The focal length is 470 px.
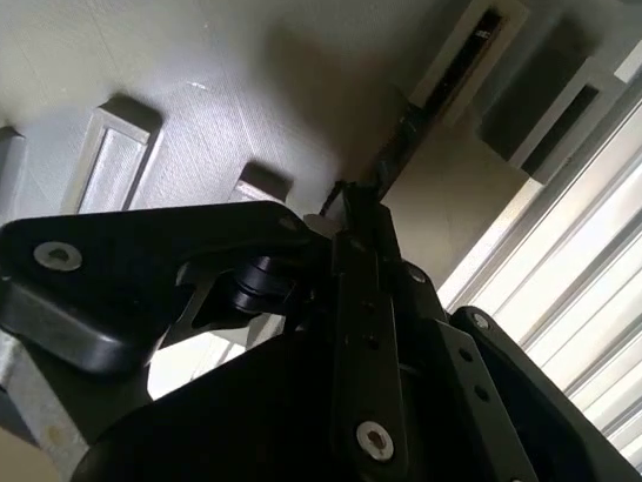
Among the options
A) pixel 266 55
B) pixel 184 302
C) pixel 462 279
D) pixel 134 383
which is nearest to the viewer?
pixel 134 383

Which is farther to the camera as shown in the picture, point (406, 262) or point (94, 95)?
point (94, 95)

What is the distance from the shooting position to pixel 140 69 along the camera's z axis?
5.66 inches

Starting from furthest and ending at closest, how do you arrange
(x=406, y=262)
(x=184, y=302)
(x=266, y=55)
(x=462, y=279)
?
(x=462, y=279) > (x=266, y=55) > (x=406, y=262) > (x=184, y=302)

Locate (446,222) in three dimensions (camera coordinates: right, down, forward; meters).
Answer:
(0.046, -0.007, 0.167)

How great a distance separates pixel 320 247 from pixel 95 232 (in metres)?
0.05

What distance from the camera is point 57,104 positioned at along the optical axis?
149 millimetres

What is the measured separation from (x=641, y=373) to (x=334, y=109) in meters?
0.20

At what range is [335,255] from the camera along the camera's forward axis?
0.357 ft

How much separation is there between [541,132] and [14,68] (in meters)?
0.16

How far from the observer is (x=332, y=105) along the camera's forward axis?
0.15 meters

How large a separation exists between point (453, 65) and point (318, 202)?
0.208 feet

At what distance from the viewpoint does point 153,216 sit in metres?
0.09

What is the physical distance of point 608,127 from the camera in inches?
6.27

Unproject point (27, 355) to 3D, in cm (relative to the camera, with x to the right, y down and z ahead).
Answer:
(-4.3, 1.7, 6.9)

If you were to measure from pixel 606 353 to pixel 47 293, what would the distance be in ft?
0.75

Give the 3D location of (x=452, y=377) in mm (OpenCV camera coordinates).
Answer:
(23, 24, 79)

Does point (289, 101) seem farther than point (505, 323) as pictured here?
No

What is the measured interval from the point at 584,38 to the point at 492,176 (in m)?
0.05

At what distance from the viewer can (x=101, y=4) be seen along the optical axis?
135mm

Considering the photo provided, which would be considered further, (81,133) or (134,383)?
(81,133)

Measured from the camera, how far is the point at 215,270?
97mm

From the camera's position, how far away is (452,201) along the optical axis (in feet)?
0.54
